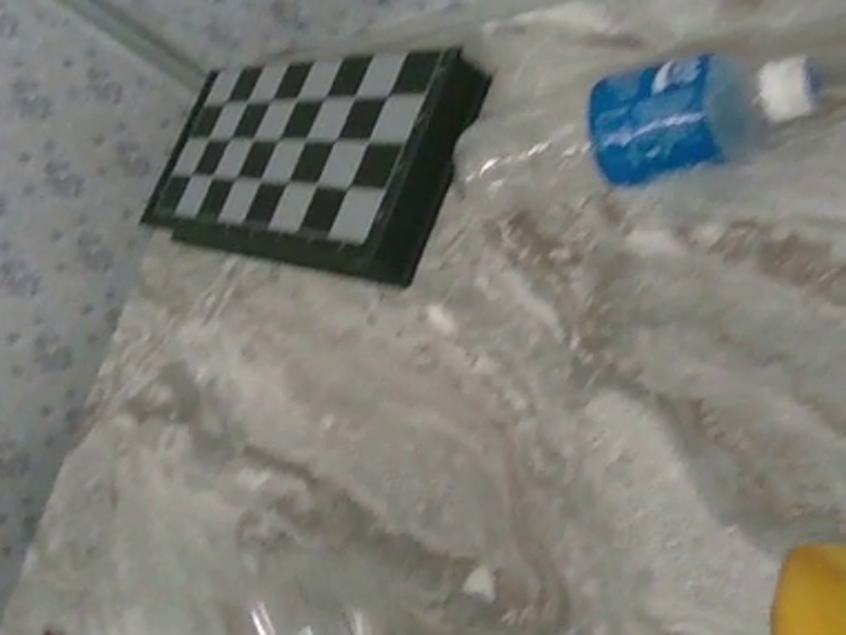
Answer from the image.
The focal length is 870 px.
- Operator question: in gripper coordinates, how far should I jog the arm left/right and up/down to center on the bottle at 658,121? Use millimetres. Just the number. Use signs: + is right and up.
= (165, -56)
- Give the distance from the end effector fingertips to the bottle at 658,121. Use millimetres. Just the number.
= 423
